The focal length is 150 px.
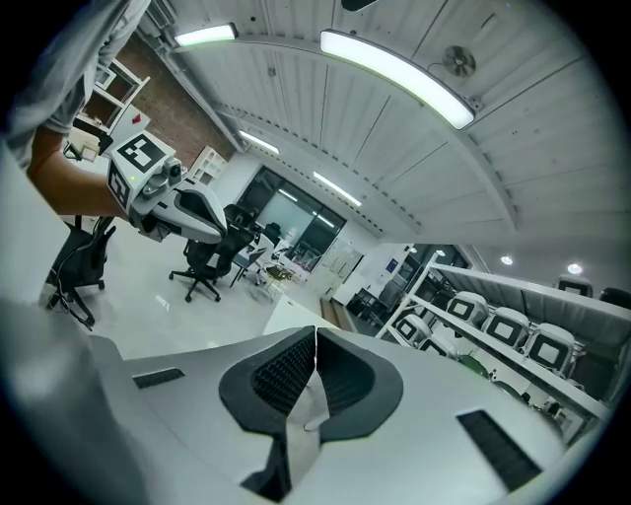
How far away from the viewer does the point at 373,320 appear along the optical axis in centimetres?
425.8

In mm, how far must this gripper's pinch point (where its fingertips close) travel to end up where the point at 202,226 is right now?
186

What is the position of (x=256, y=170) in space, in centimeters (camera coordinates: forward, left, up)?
(422.4, 194.3, 273.2)

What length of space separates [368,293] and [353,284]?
0.665 m

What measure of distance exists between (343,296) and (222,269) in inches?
142.31

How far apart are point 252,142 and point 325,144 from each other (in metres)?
2.959

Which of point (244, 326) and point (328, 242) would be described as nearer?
point (244, 326)

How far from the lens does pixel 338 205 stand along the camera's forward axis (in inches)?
177.21

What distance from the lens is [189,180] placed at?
0.175m

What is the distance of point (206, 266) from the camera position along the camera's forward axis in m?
1.307

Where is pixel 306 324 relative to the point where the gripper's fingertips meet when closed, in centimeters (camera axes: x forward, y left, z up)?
(92.6, 7.5, -45.2)

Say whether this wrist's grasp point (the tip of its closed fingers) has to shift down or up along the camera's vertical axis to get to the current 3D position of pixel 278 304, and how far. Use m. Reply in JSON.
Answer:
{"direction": "down", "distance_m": 0.306}

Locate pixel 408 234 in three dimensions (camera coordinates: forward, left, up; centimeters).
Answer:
(317.3, -214.6, 49.0)

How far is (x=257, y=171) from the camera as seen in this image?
14.204 ft

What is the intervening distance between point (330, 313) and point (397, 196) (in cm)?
298.4

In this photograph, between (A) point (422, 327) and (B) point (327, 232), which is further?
(B) point (327, 232)

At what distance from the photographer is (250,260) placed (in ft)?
6.630

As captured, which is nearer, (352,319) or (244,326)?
(244,326)

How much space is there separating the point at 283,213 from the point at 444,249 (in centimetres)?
639.0

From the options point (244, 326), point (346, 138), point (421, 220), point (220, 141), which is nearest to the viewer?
point (244, 326)

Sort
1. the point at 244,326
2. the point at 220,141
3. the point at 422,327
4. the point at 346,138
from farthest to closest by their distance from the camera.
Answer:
the point at 220,141 → the point at 346,138 → the point at 244,326 → the point at 422,327

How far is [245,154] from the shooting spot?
4.128m

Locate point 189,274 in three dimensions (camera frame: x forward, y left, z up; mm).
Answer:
(1410, 1475, -227)

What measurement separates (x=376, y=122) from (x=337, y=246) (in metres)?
3.188

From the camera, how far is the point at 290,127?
2.319m

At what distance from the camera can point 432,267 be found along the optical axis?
1.400 m

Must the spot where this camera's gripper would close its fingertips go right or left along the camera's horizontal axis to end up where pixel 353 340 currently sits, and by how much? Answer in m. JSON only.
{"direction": "right", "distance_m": 0.029}
